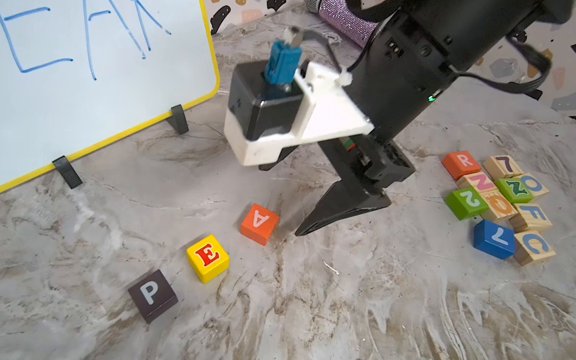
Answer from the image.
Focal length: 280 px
> Tell me the distance from the viewpoint to pixel (131, 160).
(1) 0.314 m (2) 0.207 m
(1)
> Does pixel (436, 270) or pixel (568, 205) sit farther from the camera?
(1) pixel (436, 270) (2) pixel (568, 205)
(2)
> How far away from the viewer does pixel (17, 344) sit?
(1) 0.329 m (2) 0.596 m (3) 0.181 m (4) 1.079 m
(3)
> Depth comparison between pixel (29, 318) and pixel (288, 22): which is farther?
(1) pixel (288, 22) (2) pixel (29, 318)
(1)
